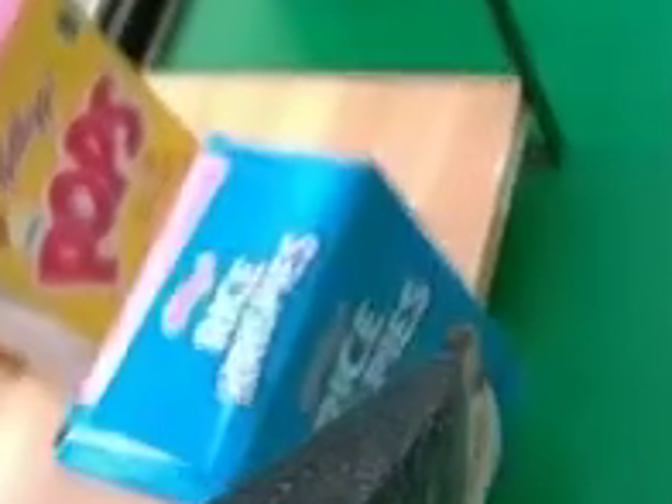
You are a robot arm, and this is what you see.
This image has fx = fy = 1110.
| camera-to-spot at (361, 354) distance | 23.6 cm |
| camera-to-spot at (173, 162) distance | 34.7 cm |
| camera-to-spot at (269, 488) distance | 8.0 cm |
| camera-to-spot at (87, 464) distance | 21.7 cm |
